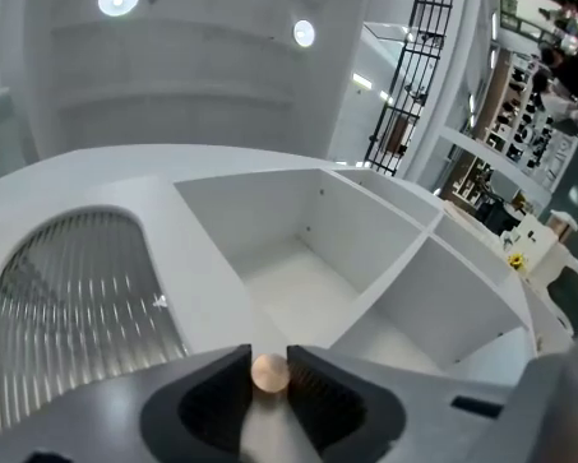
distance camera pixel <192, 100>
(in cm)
316 cm
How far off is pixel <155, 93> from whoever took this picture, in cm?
267 cm
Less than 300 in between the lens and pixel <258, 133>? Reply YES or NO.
YES
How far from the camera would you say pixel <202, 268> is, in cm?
14 cm
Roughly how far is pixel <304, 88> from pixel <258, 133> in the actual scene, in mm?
1580 mm
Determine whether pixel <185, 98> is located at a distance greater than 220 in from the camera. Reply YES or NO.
NO
